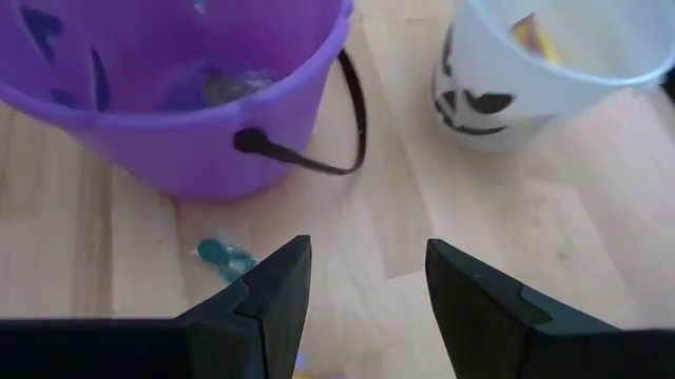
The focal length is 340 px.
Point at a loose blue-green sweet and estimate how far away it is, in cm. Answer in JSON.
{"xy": [219, 256], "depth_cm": 24.2}
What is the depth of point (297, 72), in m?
0.148
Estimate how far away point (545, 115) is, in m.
0.233
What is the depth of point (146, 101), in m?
0.270
